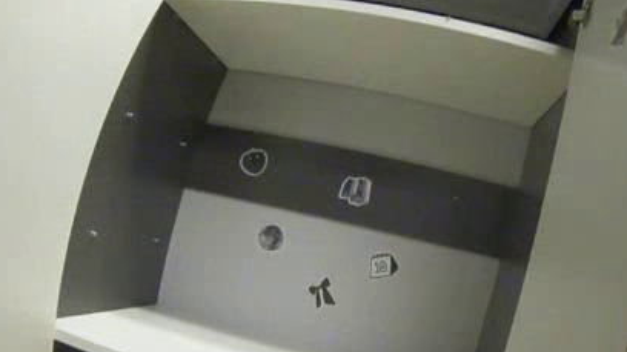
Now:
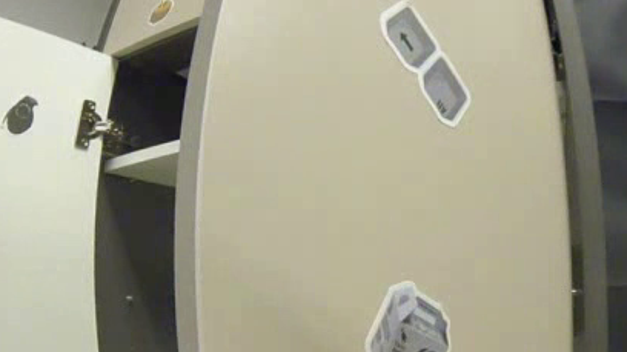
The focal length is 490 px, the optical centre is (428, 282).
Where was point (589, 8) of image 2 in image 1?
hidden
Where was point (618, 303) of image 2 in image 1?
hidden
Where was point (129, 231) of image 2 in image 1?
[152, 52]
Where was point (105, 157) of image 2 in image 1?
out of view
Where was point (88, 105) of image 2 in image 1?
out of view
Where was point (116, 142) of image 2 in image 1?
out of view
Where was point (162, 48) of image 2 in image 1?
out of view
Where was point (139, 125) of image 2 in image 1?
out of view
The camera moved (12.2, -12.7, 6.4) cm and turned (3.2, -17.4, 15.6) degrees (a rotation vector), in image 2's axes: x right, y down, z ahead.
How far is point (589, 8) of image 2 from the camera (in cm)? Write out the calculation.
In image 1: hidden, so can't triangulate
Estimated depth ≈ 88.8 cm
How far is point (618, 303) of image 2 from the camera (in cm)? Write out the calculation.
In image 1: hidden, so can't triangulate
Estimated depth ≈ 87.7 cm
